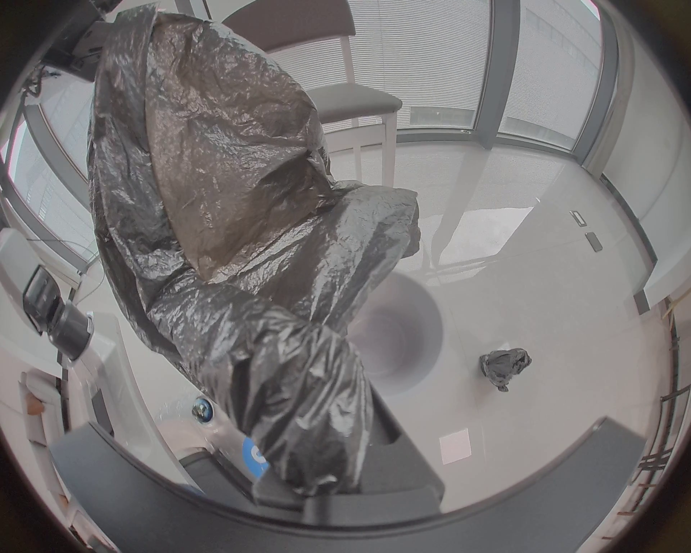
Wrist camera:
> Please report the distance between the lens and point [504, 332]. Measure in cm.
Roughly 44.8 cm from the viewpoint.
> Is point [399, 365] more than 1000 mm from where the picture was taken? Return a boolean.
false
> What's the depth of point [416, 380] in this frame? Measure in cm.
The depth is 26.2 cm.
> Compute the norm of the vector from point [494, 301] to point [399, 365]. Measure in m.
Looks like 0.376 m.
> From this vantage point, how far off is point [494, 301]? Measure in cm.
Approximately 49.7 cm.
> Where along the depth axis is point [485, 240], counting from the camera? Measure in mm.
Around 602 mm.
